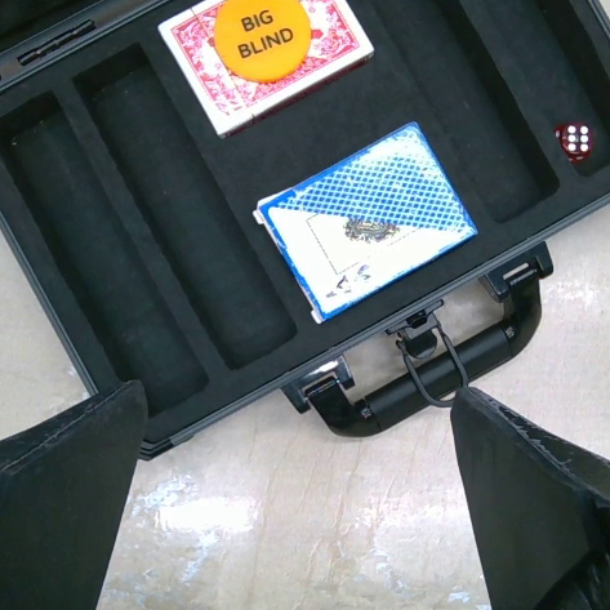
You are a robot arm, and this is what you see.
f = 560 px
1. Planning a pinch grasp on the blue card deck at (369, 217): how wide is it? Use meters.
roughly 0.091 meters
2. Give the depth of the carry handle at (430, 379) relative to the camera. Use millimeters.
roughly 316 millimeters
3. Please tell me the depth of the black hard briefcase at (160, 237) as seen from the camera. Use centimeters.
roughly 29.7 centimeters
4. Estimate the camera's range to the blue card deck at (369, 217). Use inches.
roughly 10.9 inches
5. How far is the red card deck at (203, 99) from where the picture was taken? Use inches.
roughly 11.1 inches
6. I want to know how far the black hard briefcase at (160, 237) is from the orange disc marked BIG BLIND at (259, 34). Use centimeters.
roughly 11.6 centimeters
